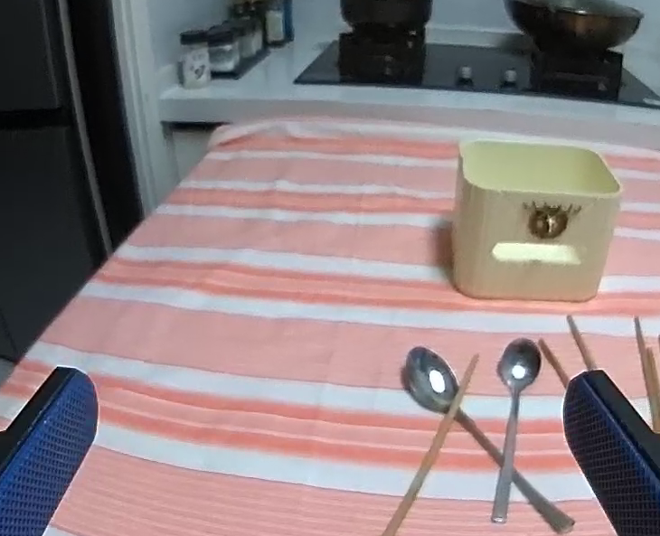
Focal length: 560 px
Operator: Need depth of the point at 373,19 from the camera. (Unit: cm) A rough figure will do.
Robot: Looks like 108 centimeters.
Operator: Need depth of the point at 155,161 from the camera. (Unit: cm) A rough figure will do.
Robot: Looks like 102 centimeters.
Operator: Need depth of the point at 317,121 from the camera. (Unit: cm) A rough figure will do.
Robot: Looks like 93 centimeters.
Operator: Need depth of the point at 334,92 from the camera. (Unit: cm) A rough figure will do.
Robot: Looks like 98 centimeters.
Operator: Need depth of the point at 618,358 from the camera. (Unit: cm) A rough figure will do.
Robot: Looks like 47 centimeters.
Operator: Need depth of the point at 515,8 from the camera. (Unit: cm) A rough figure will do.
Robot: Looks like 102 centimeters.
